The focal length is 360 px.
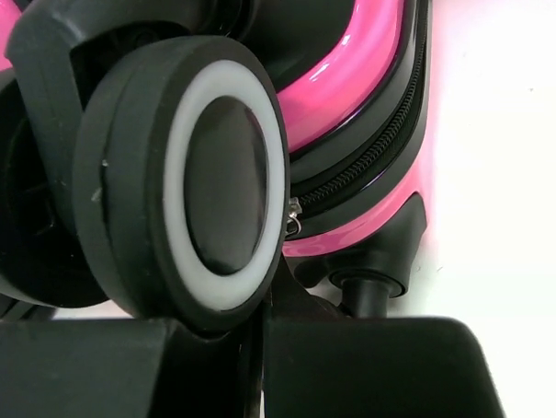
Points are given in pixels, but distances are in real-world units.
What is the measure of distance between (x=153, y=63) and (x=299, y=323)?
54mm

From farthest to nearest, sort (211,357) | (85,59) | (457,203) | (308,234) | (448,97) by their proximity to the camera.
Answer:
(448,97) → (457,203) → (308,234) → (85,59) → (211,357)

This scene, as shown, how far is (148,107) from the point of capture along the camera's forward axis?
60 mm

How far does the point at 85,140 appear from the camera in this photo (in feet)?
0.205

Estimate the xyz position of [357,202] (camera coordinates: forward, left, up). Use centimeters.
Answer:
(15.0, -3.3, 0.3)

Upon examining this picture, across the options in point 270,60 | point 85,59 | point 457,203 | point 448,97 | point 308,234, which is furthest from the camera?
point 448,97

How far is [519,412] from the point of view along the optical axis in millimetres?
162

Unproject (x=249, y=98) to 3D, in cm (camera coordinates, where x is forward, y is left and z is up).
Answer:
(8.2, 0.6, 2.5)

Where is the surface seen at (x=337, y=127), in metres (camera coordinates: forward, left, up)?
(0.132, -0.022, 0.030)

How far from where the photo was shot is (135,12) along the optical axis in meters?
0.076

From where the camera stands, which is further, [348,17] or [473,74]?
[473,74]

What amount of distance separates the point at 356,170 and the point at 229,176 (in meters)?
0.080

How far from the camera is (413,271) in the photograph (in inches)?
8.65

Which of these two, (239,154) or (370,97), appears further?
(370,97)

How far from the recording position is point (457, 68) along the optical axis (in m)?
0.293

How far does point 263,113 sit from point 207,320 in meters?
0.049

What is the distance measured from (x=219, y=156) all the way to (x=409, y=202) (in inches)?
5.79

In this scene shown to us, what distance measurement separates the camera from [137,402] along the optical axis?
0.030m

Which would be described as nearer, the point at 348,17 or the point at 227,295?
the point at 227,295

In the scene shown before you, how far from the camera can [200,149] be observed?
6.9 cm

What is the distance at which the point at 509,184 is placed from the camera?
22.1cm

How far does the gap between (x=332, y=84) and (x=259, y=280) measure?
0.074 metres

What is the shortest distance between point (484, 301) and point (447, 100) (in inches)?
6.35
